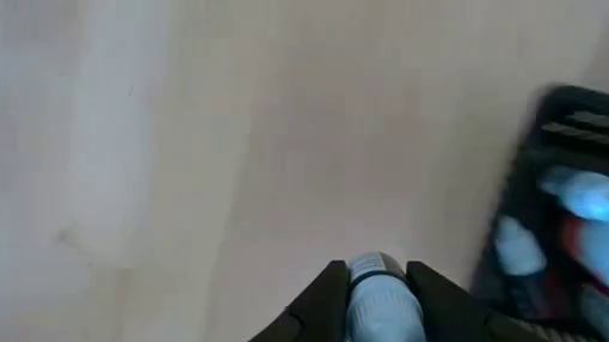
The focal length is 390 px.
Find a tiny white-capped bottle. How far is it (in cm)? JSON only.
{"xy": [596, 197], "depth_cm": 14.8}
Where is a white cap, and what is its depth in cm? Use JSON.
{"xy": [521, 256], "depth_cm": 17.5}
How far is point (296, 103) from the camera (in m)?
0.19
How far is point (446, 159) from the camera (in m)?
0.18
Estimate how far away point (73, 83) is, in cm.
20.1
